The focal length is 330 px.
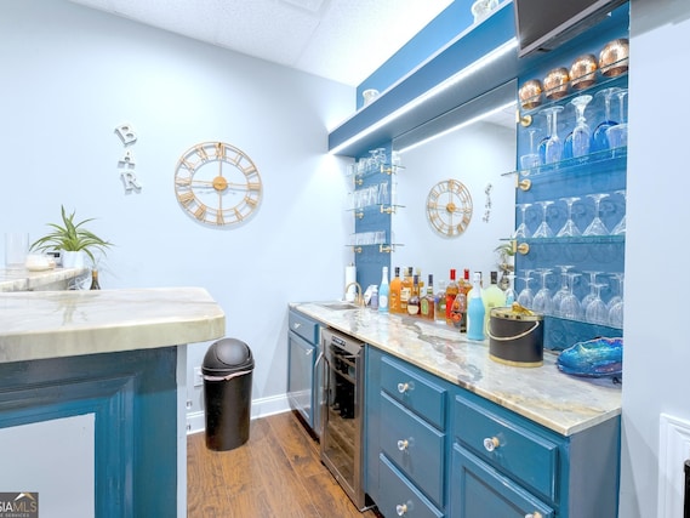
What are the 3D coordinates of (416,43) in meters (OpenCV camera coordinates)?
(0.51, -1.55, 2.36)

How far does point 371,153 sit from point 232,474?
2563 millimetres

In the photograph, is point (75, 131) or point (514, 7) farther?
point (75, 131)

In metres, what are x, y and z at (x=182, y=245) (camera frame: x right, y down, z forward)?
(-1.23, -0.10, 2.52)

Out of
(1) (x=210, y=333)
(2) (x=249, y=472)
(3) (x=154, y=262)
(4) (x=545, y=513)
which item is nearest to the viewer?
(1) (x=210, y=333)

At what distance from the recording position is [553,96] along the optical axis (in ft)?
4.80

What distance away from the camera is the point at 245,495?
6.09 ft

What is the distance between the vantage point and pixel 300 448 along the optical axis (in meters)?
2.32

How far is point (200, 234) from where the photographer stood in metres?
2.58

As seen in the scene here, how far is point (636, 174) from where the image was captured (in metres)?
0.96

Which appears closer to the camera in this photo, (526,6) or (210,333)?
(210,333)

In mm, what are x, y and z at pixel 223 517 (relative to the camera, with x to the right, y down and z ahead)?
(-619, 1323, 1706)

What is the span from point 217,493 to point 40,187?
2166 mm

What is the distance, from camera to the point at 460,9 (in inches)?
78.4

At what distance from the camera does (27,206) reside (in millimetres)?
2100

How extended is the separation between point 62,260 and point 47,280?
62 centimetres

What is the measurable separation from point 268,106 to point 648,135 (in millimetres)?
2575

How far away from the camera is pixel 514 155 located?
1705 millimetres

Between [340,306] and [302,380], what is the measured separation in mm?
639

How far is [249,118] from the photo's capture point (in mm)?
2726

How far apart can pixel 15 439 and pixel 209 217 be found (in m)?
2.21

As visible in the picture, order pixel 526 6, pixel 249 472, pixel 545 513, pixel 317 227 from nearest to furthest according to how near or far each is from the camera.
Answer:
pixel 545 513 → pixel 526 6 → pixel 249 472 → pixel 317 227

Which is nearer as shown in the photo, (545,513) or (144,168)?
(545,513)
